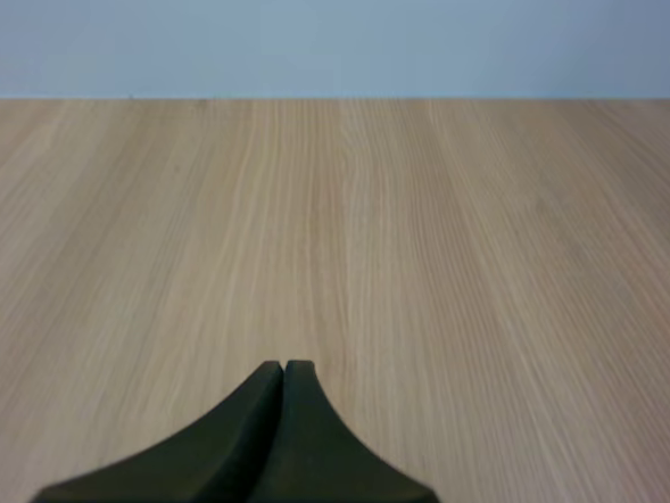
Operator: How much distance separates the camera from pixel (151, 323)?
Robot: Looking through the camera, pixel (151, 323) is about 24.1 centimeters away.
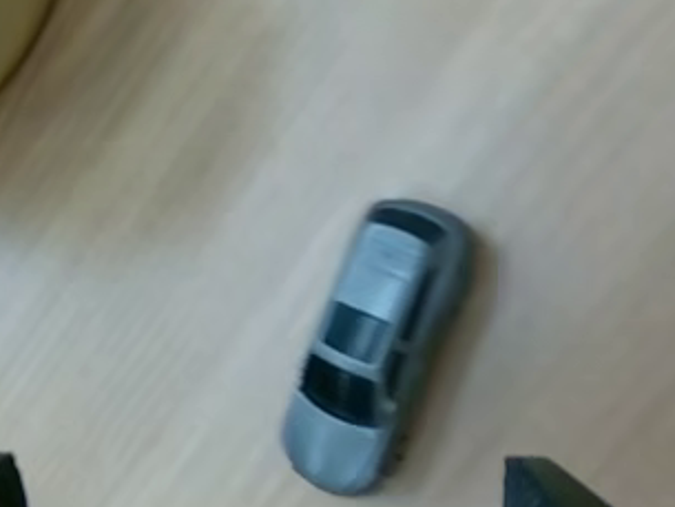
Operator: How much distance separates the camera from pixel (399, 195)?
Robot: Looking through the camera, pixel (399, 195) is about 20.4 centimeters away.
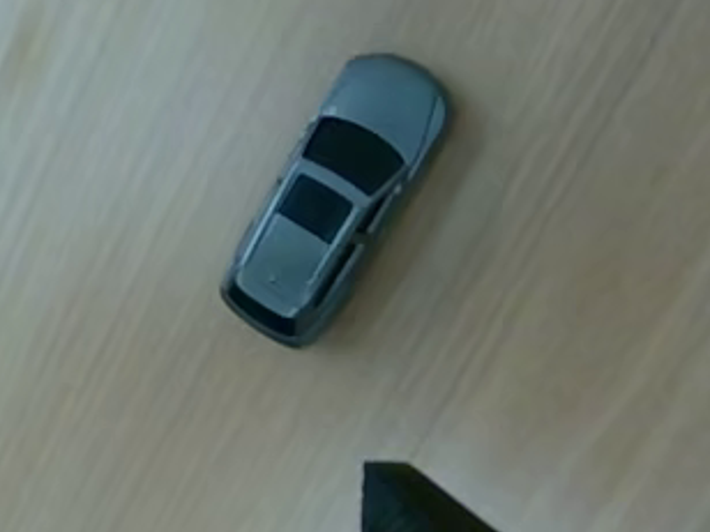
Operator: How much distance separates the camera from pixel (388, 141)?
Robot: Looking through the camera, pixel (388, 141) is about 18.8 centimeters away.
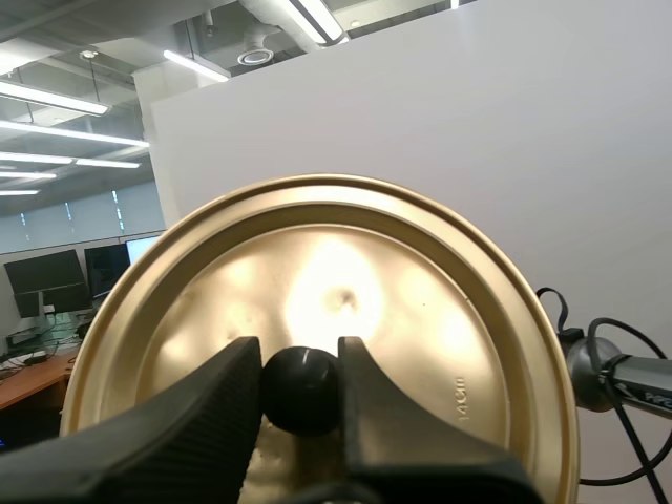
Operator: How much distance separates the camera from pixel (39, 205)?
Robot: Looking through the camera, pixel (39, 205) is about 396.6 centimeters away.
